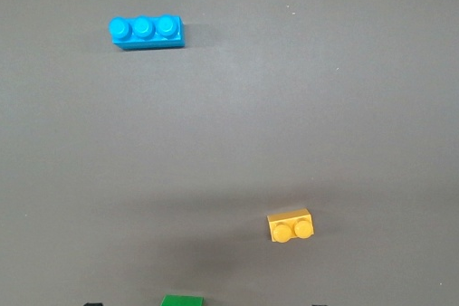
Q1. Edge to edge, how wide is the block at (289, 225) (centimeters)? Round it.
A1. About 4 cm.

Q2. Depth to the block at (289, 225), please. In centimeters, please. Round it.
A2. 51 cm or so.

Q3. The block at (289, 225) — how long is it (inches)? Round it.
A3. It measures roughly 2 in.

